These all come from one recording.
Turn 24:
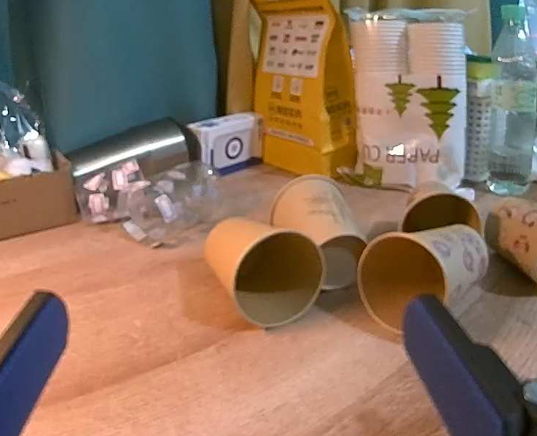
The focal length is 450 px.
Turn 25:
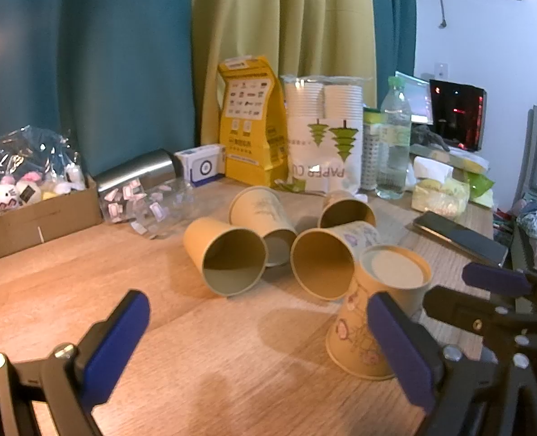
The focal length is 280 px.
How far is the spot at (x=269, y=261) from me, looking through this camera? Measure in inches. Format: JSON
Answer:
{"answer_in": 11.9}
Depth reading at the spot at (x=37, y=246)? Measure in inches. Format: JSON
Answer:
{"answer_in": 12.2}
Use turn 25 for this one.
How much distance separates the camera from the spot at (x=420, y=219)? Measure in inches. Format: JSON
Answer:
{"answer_in": 15.7}
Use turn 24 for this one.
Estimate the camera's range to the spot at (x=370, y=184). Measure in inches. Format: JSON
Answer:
{"answer_in": 21.9}
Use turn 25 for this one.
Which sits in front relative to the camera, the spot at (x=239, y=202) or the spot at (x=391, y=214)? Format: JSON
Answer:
{"answer": "spot at (x=239, y=202)"}
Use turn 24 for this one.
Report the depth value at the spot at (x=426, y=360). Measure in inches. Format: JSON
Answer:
{"answer_in": 4.0}
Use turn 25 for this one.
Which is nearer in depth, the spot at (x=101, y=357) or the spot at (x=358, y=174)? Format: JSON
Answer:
{"answer": "spot at (x=101, y=357)"}
